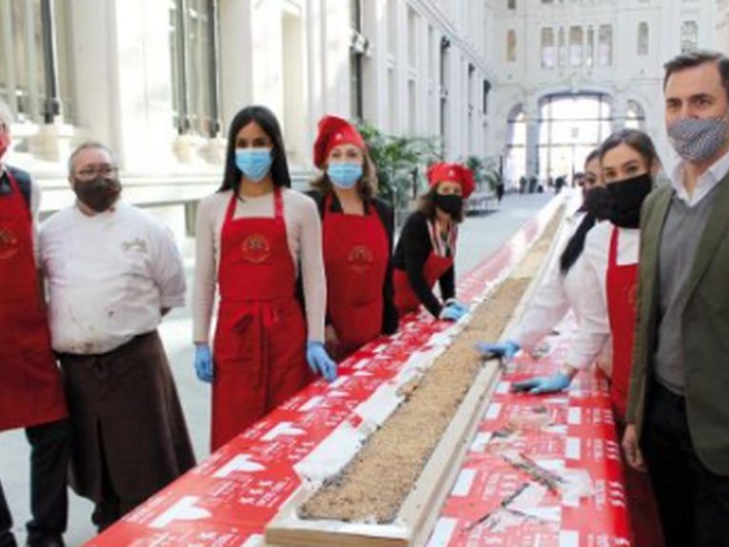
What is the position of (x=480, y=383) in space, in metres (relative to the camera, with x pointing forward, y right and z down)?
(2.36, 0.36, 0.34)

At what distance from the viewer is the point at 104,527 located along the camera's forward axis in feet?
9.15

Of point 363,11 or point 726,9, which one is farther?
point 726,9

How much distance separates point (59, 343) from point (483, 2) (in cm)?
3835

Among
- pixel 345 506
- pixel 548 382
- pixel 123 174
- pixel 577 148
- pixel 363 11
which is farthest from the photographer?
pixel 577 148

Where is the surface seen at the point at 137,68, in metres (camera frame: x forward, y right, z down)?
(8.45, -2.51, -2.26)

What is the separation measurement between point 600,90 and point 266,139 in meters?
39.8

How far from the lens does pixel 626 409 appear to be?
2154mm

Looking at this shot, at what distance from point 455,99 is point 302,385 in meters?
28.2

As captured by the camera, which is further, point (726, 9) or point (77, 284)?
point (726, 9)

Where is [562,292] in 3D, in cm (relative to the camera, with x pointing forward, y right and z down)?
(267, 70, 7)

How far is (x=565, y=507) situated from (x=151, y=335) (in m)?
1.71

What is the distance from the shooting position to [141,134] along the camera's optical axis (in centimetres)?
862

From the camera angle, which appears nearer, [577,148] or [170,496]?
[170,496]

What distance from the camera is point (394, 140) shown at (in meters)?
15.4

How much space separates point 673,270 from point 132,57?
7667 mm

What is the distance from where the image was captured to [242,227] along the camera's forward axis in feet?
8.61

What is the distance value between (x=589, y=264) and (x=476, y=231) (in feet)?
48.8

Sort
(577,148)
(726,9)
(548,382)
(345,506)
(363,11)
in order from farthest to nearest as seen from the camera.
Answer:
(577,148) > (726,9) > (363,11) > (548,382) > (345,506)

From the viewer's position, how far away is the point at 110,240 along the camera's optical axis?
262 cm

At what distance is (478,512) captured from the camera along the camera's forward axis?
1.54 meters

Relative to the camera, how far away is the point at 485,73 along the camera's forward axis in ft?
123

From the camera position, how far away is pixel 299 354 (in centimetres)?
268
